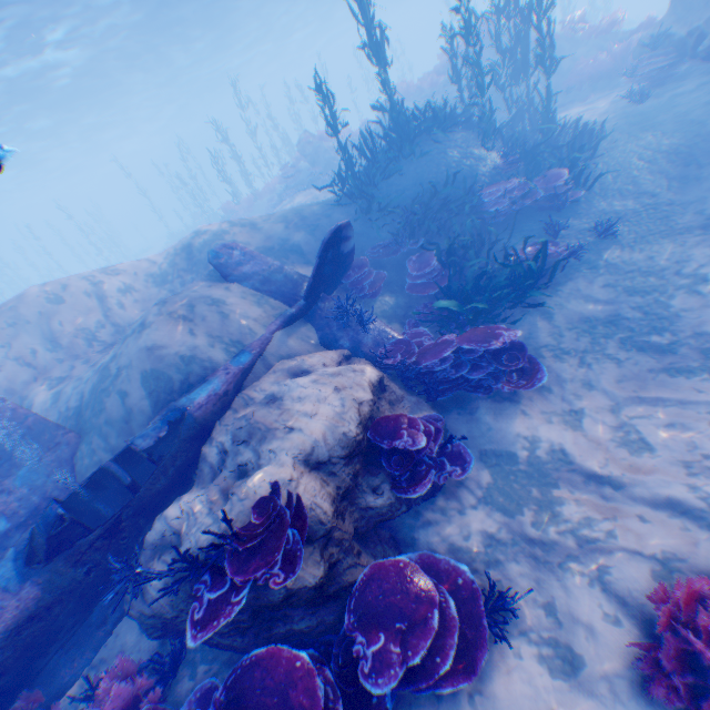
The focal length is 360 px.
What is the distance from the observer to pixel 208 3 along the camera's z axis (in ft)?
77.8

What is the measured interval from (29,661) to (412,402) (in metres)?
6.27

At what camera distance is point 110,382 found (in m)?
6.71

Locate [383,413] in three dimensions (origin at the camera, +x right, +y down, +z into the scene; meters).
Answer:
(0.44, 0.90, 5.47)

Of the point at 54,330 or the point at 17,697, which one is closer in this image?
the point at 17,697

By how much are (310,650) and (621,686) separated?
3.16 metres

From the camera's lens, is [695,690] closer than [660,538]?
Yes

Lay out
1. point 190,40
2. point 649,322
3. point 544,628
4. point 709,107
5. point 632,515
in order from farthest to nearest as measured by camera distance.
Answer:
point 190,40 → point 709,107 → point 649,322 → point 632,515 → point 544,628

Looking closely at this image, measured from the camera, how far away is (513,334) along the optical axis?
6.09 meters

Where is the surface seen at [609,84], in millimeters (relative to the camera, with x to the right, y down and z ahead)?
(10960, -11628, 15281)

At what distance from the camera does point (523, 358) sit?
5941mm

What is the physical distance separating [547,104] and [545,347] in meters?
8.39

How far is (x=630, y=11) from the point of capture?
133 feet

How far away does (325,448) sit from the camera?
4484mm

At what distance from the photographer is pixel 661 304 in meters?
6.70

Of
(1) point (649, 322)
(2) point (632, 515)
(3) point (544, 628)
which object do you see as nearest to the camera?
(3) point (544, 628)

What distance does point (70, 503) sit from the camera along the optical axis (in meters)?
5.16

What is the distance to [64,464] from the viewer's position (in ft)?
21.0

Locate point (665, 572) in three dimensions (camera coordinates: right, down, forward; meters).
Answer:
(3.49, 2.46, 4.00)

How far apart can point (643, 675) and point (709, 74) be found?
1489 cm

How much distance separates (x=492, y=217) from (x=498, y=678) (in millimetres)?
9303

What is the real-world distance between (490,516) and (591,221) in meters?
7.51

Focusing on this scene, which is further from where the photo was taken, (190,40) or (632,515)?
(190,40)
